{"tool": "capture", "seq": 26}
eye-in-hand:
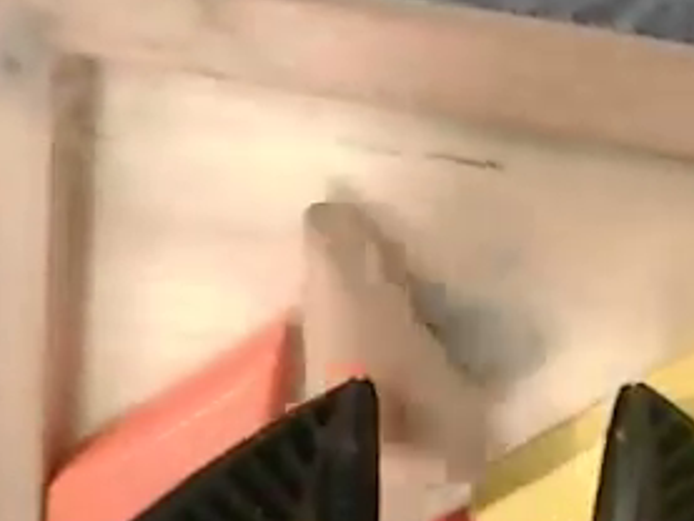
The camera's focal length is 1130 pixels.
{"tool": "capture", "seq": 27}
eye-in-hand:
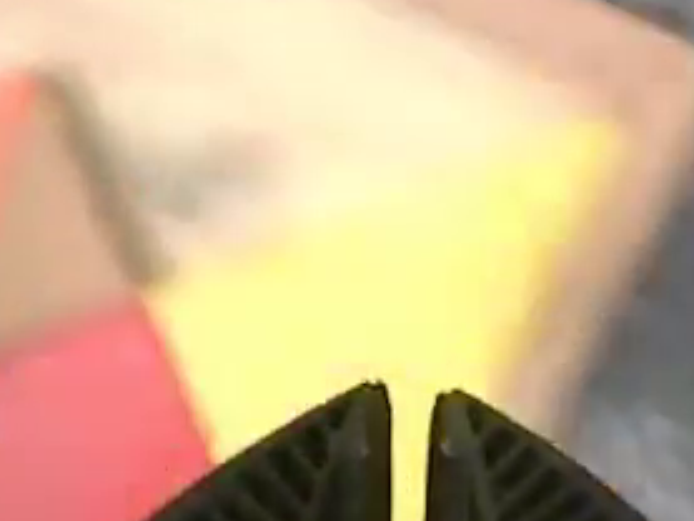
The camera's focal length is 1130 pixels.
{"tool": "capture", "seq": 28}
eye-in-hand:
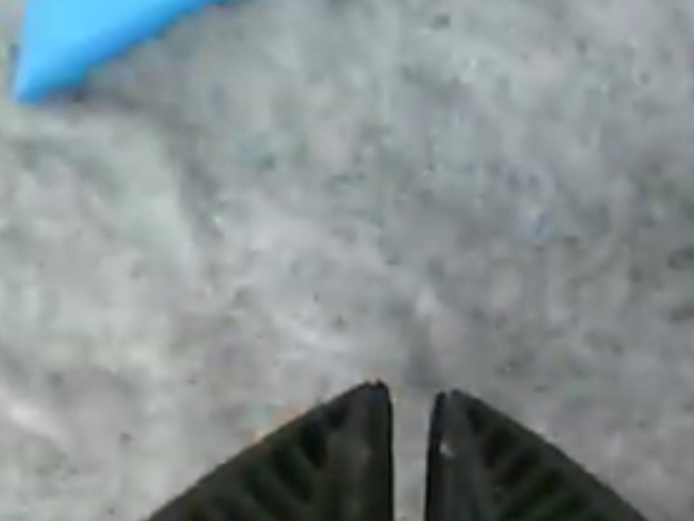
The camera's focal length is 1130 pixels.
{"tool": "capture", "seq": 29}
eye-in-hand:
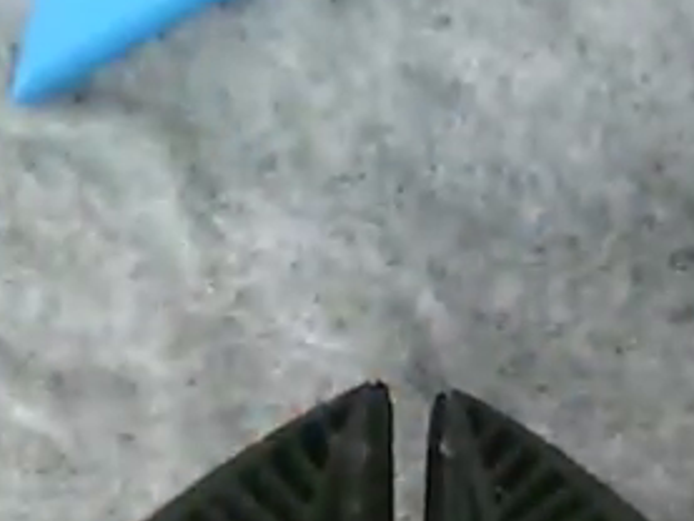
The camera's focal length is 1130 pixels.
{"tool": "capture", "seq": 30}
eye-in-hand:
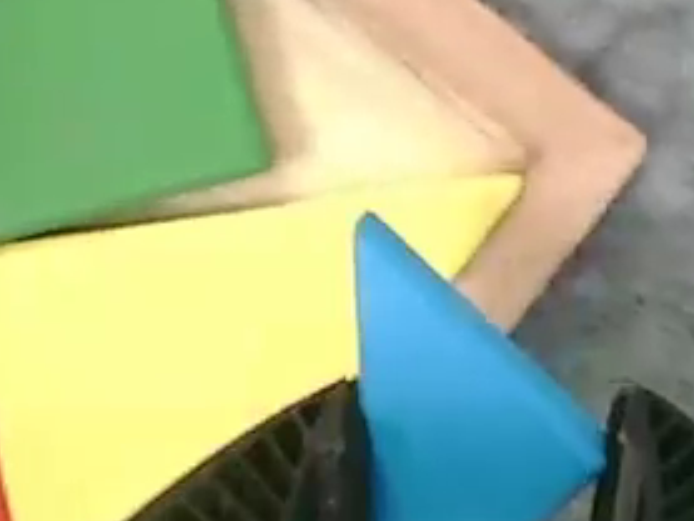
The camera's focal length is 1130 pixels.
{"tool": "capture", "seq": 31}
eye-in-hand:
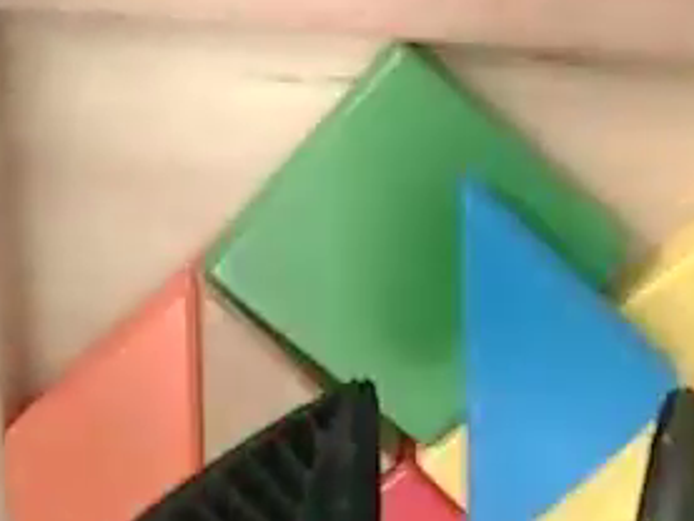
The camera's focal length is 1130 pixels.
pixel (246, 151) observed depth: 0.137 m
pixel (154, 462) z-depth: 0.146 m
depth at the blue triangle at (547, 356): 0.126 m
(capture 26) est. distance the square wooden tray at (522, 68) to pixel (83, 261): 0.057 m
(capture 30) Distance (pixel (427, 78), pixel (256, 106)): 0.022 m
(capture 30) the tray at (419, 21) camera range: 0.137 m
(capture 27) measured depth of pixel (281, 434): 0.118 m
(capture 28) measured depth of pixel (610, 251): 0.132 m
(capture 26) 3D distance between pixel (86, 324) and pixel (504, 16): 0.062 m
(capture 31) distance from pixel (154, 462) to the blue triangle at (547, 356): 0.053 m
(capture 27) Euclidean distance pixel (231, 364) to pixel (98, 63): 0.047 m
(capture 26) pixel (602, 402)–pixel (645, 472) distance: 0.026 m
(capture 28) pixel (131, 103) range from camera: 0.131 m
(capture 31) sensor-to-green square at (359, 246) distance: 0.130 m
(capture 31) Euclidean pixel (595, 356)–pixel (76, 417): 0.065 m
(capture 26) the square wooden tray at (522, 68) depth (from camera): 0.116 m
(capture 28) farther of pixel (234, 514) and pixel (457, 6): pixel (457, 6)
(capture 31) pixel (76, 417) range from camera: 0.146 m
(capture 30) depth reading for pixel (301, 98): 0.144 m
